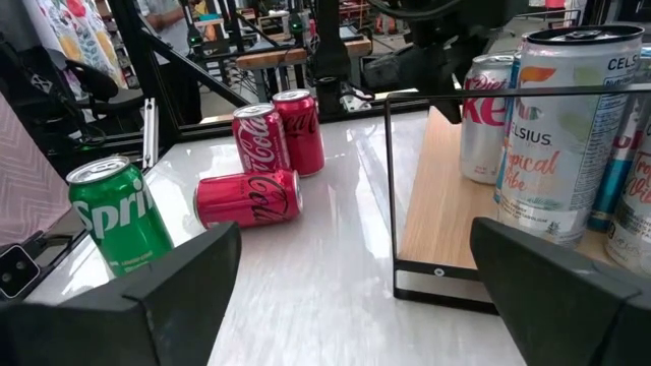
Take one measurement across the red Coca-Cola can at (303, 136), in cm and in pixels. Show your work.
True span ≈ 12.6 cm
Edges: (290, 90), (314, 173)
Span in the image = √((314 − 290)² + (173 − 90)²) = 86 px
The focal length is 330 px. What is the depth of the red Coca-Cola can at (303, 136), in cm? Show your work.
Distance = focal length × true span ÷ span in the image = 330 × 12.6 ÷ 86 = 48.3 cm
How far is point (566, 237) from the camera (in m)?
0.235
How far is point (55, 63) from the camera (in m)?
2.410
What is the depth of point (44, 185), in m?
2.251
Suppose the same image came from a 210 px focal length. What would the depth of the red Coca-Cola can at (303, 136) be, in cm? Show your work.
Distance = focal length × true span ÷ span in the image = 210 × 12.6 ÷ 86 = 30.8 cm
